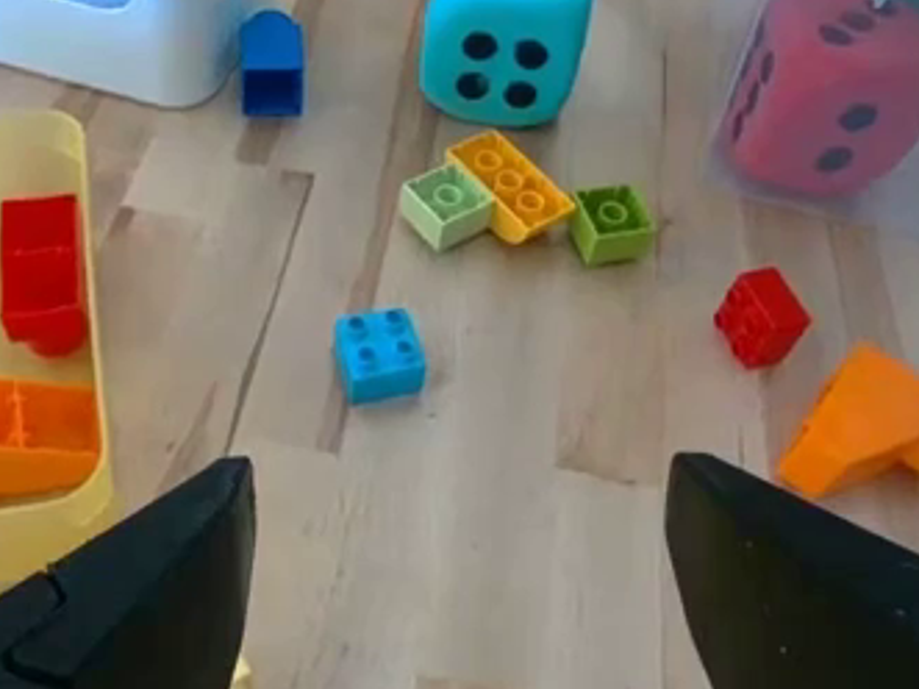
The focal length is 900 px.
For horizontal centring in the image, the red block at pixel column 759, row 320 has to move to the left.
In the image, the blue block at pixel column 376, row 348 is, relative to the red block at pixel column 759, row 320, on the left.
